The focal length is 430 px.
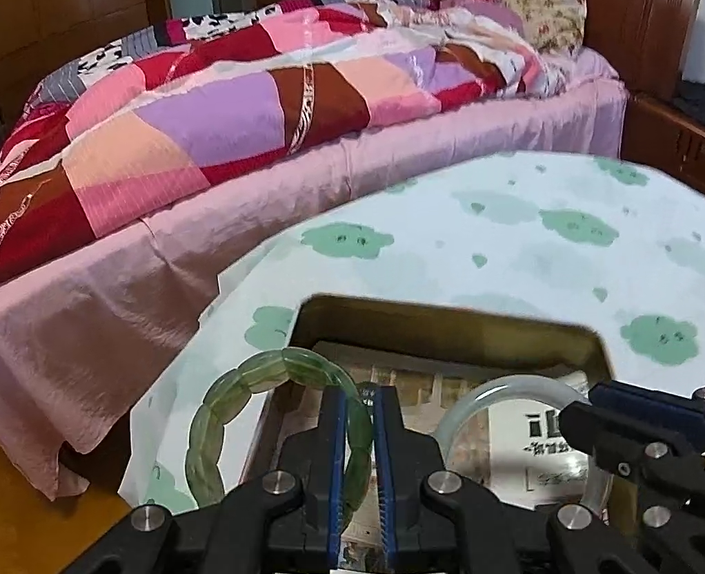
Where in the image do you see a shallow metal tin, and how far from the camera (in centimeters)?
(446, 312), 19.7 centimeters

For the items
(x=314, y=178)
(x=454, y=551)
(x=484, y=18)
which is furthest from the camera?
(x=484, y=18)

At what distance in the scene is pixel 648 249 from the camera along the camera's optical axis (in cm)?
28.9

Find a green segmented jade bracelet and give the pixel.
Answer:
(241, 400)

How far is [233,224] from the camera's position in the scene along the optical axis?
670 millimetres

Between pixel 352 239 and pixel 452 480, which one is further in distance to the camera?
pixel 352 239

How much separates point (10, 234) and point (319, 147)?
580 mm

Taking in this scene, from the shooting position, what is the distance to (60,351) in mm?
575

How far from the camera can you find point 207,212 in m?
0.652

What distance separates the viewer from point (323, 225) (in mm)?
325

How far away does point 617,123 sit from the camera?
1165mm

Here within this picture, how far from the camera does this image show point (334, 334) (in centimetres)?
21.9

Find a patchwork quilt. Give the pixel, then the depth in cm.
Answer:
(225, 117), 67.6 cm

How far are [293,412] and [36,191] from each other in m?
0.662

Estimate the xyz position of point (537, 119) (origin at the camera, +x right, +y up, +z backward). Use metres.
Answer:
(0.480, 0.438, -0.972)

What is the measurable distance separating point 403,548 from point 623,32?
5.725 ft

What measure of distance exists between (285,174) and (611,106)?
112.1 centimetres

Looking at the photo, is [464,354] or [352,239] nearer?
[464,354]

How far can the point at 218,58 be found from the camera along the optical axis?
855 mm

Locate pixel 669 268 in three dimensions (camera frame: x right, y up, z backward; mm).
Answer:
(256, 15, -273)
